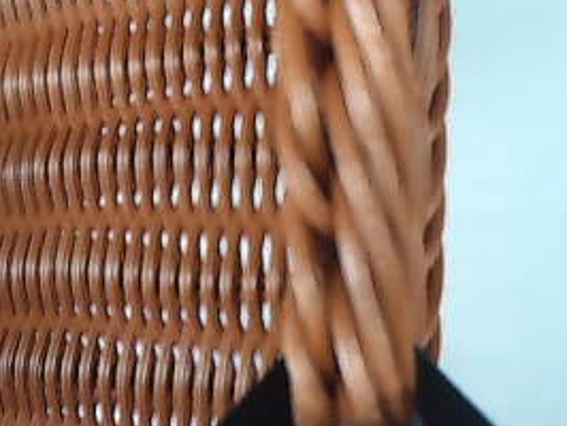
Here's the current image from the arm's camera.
**Question:** Check if the point at (x=43, y=118) is closer to camera than the point at (x=403, y=284).
**Answer:** No.

**Question:** Which is closer to where the photo was taken from, the point at (x=489, y=143) or the point at (x=433, y=403)?
**Answer:** The point at (x=433, y=403).

**Question:** which is nearer, the point at (x=288, y=280) or the point at (x=3, y=303)
**Answer:** The point at (x=288, y=280).

**Question:** what's the real distance the point at (x=433, y=403) to the point at (x=489, y=143)
Measure in meters. Round it.
**Answer:** Approximately 0.26 m.

